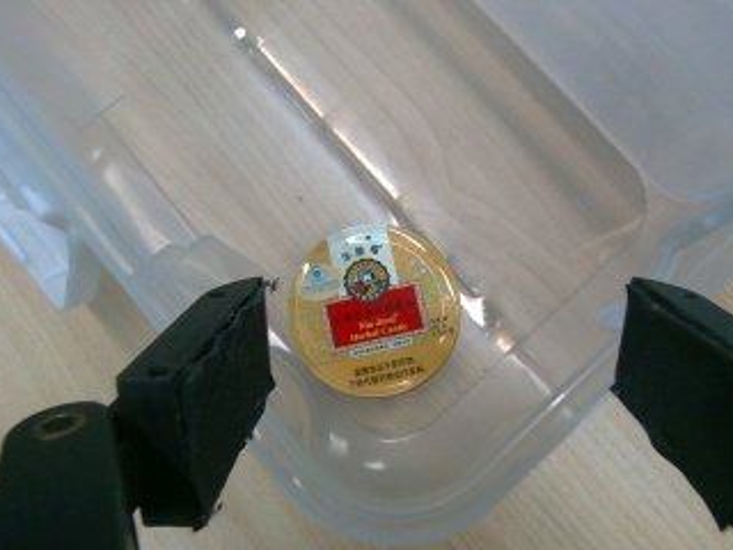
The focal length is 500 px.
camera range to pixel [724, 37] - 23.3 centimeters
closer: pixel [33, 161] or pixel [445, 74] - pixel [33, 161]
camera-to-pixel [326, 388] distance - 22.1 centimeters
